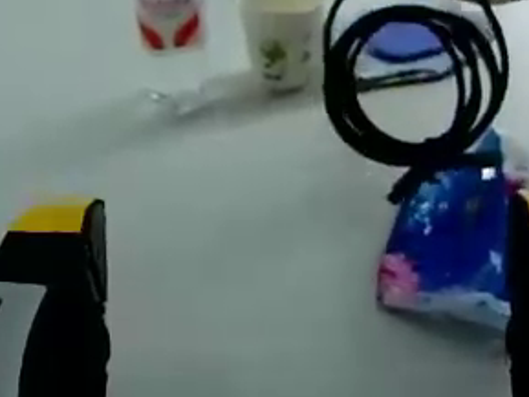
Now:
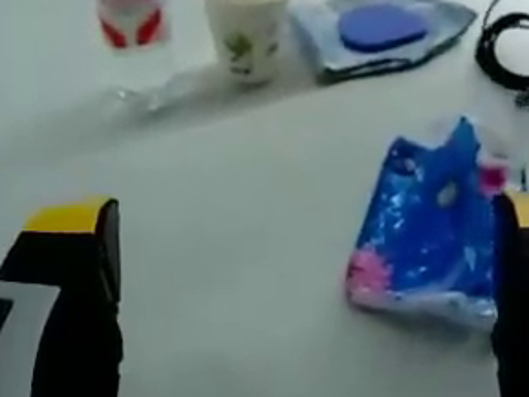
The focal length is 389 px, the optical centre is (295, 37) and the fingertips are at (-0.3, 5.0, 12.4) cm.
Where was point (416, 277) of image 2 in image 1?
[443, 279]
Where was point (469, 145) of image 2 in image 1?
[495, 156]
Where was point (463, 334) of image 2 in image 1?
[488, 334]
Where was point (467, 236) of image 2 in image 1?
[493, 241]
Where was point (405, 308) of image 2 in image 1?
[433, 309]
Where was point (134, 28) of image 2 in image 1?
[172, 31]
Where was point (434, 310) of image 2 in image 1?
[462, 311]
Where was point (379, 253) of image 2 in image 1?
[408, 257]
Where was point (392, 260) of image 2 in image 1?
[421, 264]
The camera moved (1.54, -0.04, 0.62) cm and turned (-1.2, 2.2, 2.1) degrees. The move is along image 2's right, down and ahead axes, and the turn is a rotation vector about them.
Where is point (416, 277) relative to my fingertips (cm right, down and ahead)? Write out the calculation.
Match in image 1: (443, 279)
Lens distortion: too large to triangulate
Depth: about 17.3 cm
Right of the camera: about 6.5 cm
Down from the camera: about 12.9 cm
Offset = (right, down, depth) - fingertips = (6.5, 12.9, 17.3) - (-0.3, 5.0, 12.4) = (6.8, 7.9, 4.9) cm
If I closed now, would that point be between the fingertips? no
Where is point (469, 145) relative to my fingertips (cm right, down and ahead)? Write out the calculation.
Match in image 1: (495, 156)
Lens distortion: too large to triangulate
Depth: about 22.7 cm
Right of the camera: about 11.3 cm
Down from the camera: about 7.0 cm
Offset = (right, down, depth) - fingertips = (11.3, 7.0, 22.7) - (-0.3, 5.0, 12.4) = (11.6, 2.0, 10.3) cm
If I closed now, would that point be between the fingertips? no
